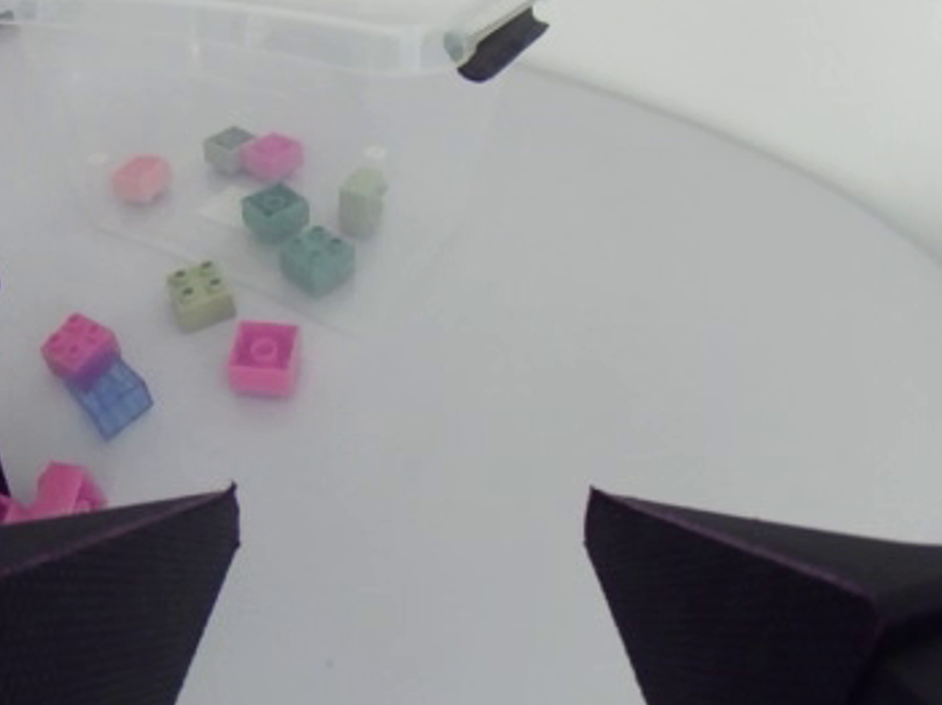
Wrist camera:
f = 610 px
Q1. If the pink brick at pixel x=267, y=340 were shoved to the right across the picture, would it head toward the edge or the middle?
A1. the middle

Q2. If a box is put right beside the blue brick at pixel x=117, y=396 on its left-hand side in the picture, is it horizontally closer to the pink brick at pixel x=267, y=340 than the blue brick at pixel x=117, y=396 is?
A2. no

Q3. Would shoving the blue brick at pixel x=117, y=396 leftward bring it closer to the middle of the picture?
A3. no

